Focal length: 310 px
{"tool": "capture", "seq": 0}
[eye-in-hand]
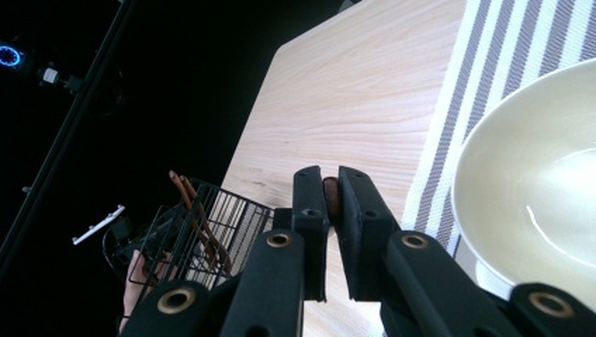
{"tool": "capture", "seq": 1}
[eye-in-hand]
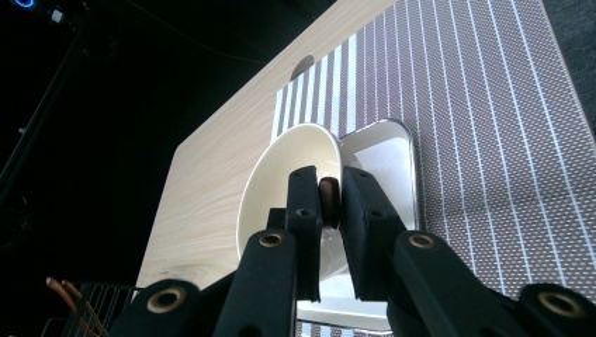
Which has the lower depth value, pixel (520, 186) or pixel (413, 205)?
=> Pixel (520, 186)
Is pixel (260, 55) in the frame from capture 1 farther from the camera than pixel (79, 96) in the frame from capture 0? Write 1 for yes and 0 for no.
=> 1
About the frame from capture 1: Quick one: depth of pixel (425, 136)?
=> 22.8 centimeters
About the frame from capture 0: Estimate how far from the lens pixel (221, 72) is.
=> 121.5 centimeters
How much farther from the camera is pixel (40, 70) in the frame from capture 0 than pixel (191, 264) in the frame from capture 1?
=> 45.5 centimeters
